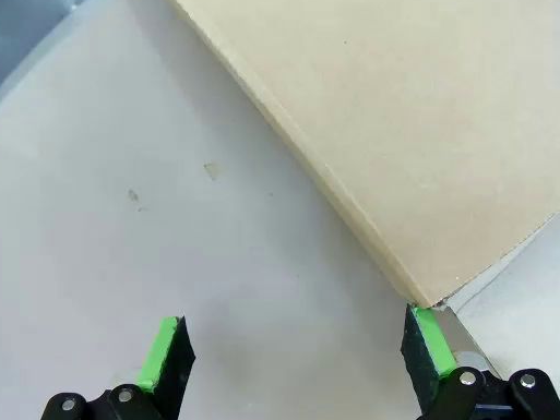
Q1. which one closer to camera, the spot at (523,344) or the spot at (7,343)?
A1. the spot at (523,344)

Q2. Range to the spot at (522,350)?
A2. about 19.0cm

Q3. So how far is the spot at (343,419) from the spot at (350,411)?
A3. about 0.6cm

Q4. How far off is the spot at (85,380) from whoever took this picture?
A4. about 21.6cm

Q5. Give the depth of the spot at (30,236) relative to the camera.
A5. about 22.8cm

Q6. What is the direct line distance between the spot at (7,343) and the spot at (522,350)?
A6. about 33.1cm

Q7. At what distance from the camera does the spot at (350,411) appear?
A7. about 20.5cm

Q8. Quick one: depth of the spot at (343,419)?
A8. about 20.5cm

